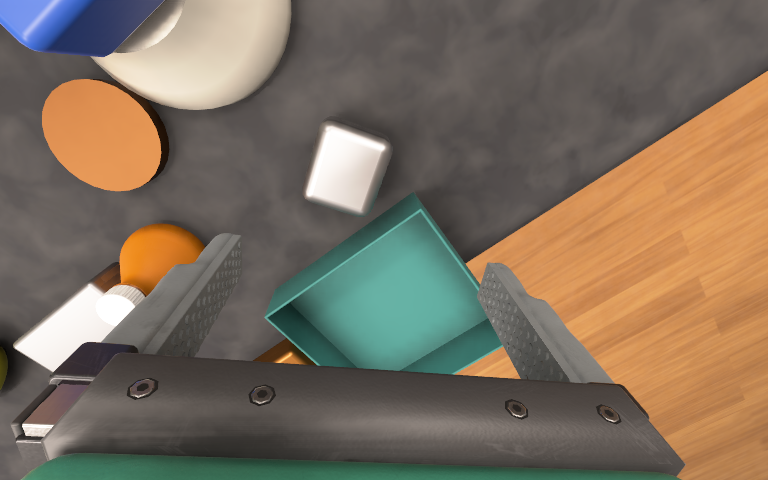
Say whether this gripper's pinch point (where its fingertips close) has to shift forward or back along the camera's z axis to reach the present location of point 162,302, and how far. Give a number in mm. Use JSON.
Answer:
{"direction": "back", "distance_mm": 60}

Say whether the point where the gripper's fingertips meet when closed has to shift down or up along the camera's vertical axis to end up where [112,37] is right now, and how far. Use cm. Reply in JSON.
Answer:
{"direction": "up", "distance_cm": 12.6}

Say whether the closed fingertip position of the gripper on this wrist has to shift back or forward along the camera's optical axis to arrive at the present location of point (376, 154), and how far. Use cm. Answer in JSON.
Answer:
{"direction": "forward", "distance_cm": 15.0}

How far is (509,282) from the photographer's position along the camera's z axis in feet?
0.49

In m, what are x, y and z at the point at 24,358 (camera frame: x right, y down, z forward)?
(-0.445, 0.147, 0.439)

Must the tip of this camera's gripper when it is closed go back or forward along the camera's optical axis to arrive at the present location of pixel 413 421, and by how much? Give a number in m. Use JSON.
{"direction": "back", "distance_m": 0.098}

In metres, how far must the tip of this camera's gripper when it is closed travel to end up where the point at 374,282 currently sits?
0.26

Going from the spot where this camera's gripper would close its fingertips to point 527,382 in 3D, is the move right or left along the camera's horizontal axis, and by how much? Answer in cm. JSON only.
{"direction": "right", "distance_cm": 4.0}

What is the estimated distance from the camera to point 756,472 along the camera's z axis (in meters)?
2.06

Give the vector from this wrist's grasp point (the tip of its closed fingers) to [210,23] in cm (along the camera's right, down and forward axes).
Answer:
(-10.7, -15.7, 7.1)

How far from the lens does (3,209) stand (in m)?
0.36

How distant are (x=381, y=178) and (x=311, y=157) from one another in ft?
0.22

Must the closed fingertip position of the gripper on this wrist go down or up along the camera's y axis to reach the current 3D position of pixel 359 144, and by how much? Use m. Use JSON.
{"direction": "up", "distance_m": 0.096}

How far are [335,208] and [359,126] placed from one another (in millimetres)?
79

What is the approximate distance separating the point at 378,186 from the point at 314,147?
0.220ft

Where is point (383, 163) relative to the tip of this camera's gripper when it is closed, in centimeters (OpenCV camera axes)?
(0.7, -8.2, 15.5)

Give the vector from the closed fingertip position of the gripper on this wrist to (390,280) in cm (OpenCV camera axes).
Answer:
(1.6, 3.5, 25.8)

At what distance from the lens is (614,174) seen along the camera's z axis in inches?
48.80

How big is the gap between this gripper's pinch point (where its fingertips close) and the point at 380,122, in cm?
22.7

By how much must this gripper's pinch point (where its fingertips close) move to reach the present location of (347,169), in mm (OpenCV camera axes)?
(-25, -76, 154)
